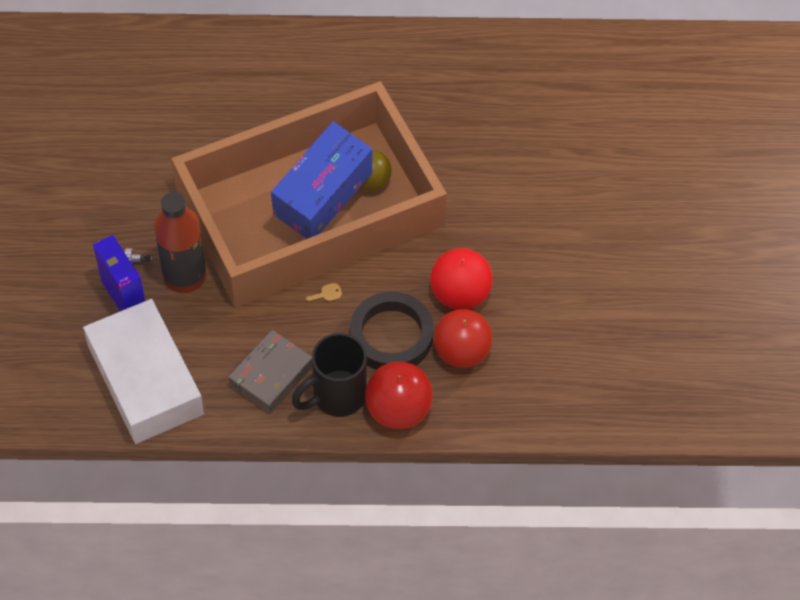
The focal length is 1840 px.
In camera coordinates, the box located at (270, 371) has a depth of 2.29 metres.
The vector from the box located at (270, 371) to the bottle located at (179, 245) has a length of 0.19 metres.
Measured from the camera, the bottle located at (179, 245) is 2.28 metres away.
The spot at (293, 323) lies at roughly 2.35 metres from the camera.
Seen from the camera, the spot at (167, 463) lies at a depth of 3.22 metres.
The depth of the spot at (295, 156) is 2.48 metres.
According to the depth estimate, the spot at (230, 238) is 2.42 metres from the camera.
